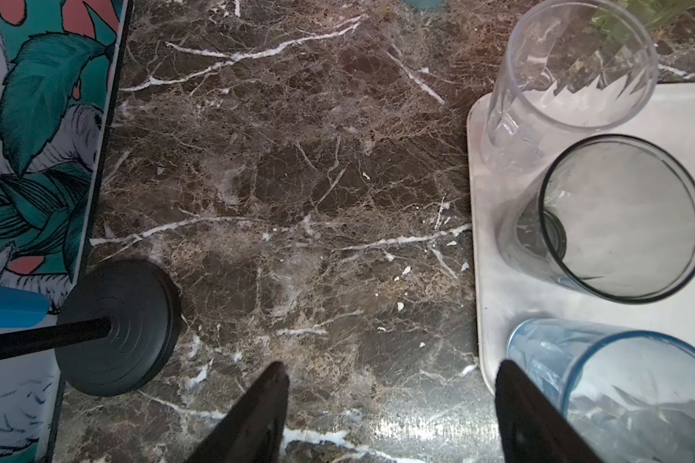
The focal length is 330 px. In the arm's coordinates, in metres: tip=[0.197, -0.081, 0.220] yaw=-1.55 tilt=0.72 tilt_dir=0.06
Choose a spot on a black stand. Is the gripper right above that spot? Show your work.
Black stand: at (113, 336)
Spot straight below the gripper: (398, 312)
Gap right in the picture ≈ -0.254 m
Gap up in the picture ≈ -0.019 m
Picture right, in the arm's axes = (cos(yaw), sin(yaw)) = (cos(-1.55), sin(-1.55)) = (0.021, -1.000)
Picture up, in the arm's axes = (-sin(yaw), cos(yaw)) = (1.000, 0.021)
Move = gap right × picture right + gap up × picture up = -0.254 × (0.021, -1.000) + (-0.019) × (1.000, 0.021) = (-0.024, 0.254) m
Target = tip + move = (0.197, -0.081) + (-0.024, 0.254) = (0.173, 0.173) m
Distance to move = √((-0.024)² + 0.254²) = 0.255 m
Lined up (within 0.02 m)? 0.255 ≥ 0.02, so no
